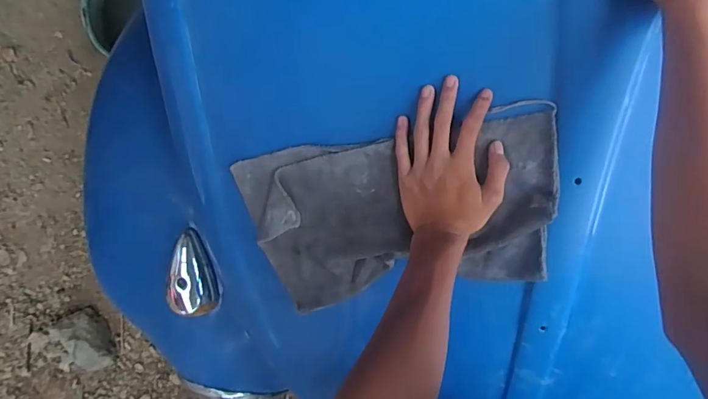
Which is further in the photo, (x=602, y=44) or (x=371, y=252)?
(x=371, y=252)

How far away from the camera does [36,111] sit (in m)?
1.506

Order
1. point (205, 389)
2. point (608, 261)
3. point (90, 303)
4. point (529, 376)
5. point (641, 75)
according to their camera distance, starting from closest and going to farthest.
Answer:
1. point (641, 75)
2. point (608, 261)
3. point (529, 376)
4. point (205, 389)
5. point (90, 303)

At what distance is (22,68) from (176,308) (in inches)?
48.21

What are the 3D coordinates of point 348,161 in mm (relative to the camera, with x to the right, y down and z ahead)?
(-6, -43, 524)

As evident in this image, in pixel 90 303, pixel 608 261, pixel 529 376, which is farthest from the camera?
pixel 90 303

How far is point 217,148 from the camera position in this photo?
1.889ft

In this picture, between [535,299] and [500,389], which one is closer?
[535,299]

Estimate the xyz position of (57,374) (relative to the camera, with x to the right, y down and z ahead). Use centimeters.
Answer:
(-99.9, 58.8, 155.7)

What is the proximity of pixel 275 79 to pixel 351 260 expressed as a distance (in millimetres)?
242

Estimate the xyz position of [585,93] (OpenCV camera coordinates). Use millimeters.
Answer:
(233, -106, 465)

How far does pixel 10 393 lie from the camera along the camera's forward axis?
5.152ft

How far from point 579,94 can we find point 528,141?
6.7 centimetres

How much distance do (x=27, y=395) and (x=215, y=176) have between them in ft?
4.924

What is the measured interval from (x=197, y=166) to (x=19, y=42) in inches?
51.27

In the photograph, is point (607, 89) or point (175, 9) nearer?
point (607, 89)

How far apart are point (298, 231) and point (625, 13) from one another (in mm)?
409

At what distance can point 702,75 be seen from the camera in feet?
1.141

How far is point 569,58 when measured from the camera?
45.9 centimetres

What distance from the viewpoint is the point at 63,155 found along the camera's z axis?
1518 millimetres

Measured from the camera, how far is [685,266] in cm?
32.2

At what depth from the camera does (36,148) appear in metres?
1.484

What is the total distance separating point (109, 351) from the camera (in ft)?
4.970
